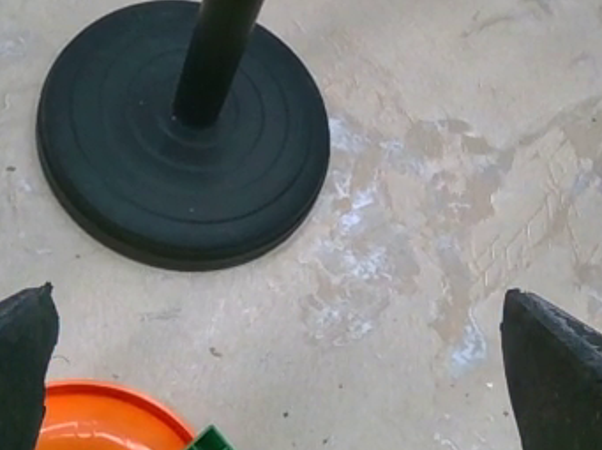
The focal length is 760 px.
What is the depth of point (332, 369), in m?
0.271
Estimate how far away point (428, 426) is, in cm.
27.4
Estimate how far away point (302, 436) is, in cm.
25.8
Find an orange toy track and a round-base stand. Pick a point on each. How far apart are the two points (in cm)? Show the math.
Orange toy track: at (112, 436), depth ≈ 22.9 cm
Round-base stand: at (189, 196), depth ≈ 26.7 cm
Difference in the image plane ≈ 7.4 cm
Depth difference = 26.7 − 22.9 = 3.8 cm
Total distance = √(difference in the image plane² + depth difference²) = √(7.4² + 3.8²) = 8.3 cm
